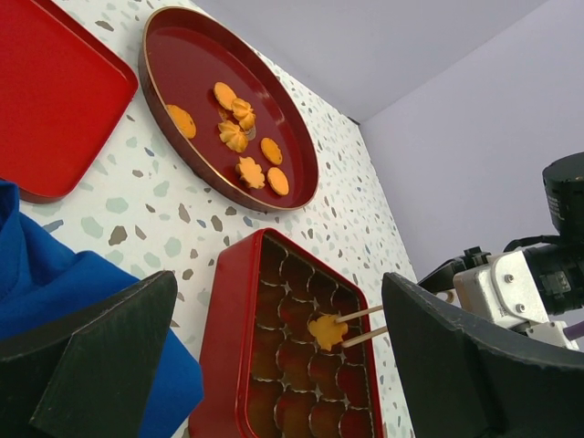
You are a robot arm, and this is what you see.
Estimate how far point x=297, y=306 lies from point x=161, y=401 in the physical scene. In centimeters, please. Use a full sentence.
The Euclidean distance from point x=161, y=401 to point x=297, y=306 measures 19.7 centimeters.
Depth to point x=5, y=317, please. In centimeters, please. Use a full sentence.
From the look of it, point x=5, y=317 is 15.2 centimeters from the camera.
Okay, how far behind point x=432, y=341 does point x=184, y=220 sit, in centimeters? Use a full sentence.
The front-to-back separation from point x=432, y=341 back to point x=184, y=220 is 24.6 centimeters.
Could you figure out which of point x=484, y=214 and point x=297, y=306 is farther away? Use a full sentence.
Of the pair point x=484, y=214 and point x=297, y=306, the one farther out is point x=484, y=214.
